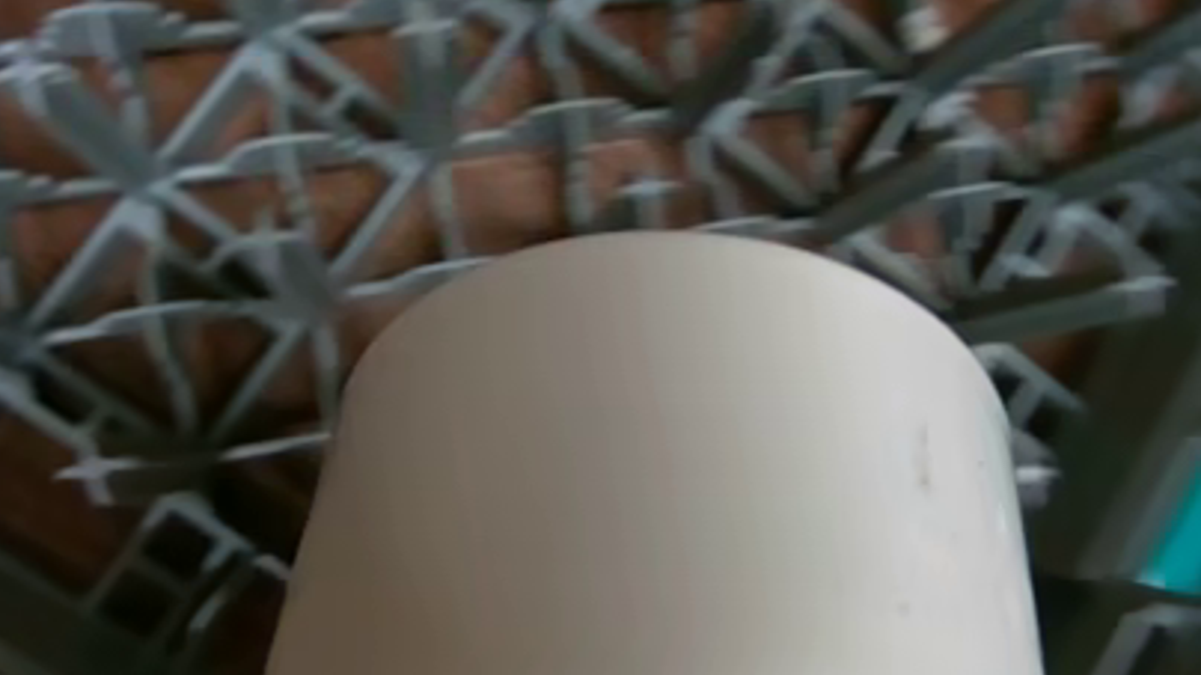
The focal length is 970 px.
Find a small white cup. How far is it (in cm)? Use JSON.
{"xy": [643, 608], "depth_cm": 6.5}
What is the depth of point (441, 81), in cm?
26.5
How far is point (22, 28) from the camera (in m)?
0.244
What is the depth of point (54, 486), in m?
0.245
